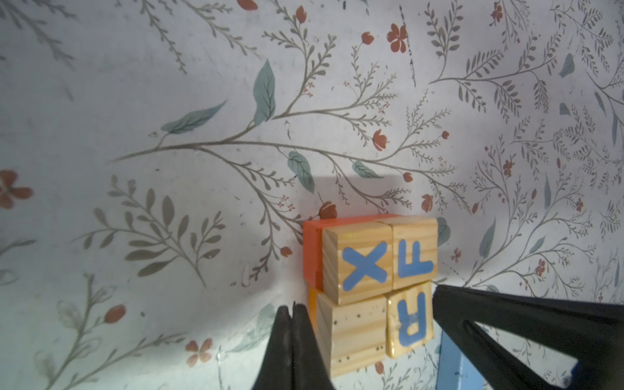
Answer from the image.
The spot at column 268, row 157 sits 10.9 cm from the camera.
From the viewpoint of this photo, the orange block at column 312, row 249 is 10.8 cm away.
Going straight from the orange block at column 312, row 249 to the plain-topped cube at column 354, row 334 covers 3.8 cm.
The spot at column 347, row 364 sits 9.5 cm from the camera.
Judging by eye, the spot at column 119, row 179 is 8.8 cm from the camera.
The plain-topped cube at column 354, row 334 appears at a camera distance of 9.6 cm.
The distance between the lens and the spot at column 162, row 110 is 9.2 cm.
